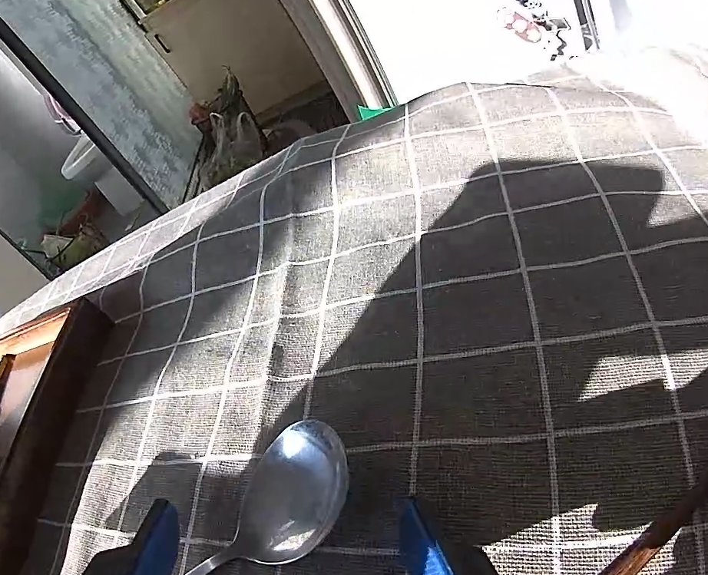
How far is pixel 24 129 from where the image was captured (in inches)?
80.45

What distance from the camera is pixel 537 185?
195 mm

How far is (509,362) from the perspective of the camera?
14.5 centimetres

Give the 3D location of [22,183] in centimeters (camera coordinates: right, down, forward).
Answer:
(-178.3, -68.1, 211.9)

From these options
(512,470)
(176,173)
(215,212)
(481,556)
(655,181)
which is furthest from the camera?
(176,173)

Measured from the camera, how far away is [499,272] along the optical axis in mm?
172

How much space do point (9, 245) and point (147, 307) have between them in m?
0.65

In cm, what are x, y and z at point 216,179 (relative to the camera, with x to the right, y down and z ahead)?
(-47.9, -40.2, 162.3)

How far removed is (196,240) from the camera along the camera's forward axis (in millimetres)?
258

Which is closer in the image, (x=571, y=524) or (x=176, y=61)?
(x=571, y=524)

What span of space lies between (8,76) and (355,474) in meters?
2.75

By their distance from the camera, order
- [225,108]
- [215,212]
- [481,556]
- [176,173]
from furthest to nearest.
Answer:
[225,108], [176,173], [215,212], [481,556]

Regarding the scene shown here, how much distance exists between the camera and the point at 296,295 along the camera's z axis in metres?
0.21

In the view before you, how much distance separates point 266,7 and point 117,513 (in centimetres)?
199.7

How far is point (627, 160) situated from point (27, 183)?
9.175 ft

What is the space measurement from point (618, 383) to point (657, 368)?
0.047ft

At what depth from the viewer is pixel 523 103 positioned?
9.16 inches

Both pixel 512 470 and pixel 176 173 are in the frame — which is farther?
pixel 176 173

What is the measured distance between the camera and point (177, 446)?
0.575ft

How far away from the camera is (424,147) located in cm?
23.6

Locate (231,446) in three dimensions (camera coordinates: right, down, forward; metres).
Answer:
(-0.045, 0.059, 0.164)

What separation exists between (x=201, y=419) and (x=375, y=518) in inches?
3.54

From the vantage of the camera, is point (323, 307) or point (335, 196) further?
point (335, 196)
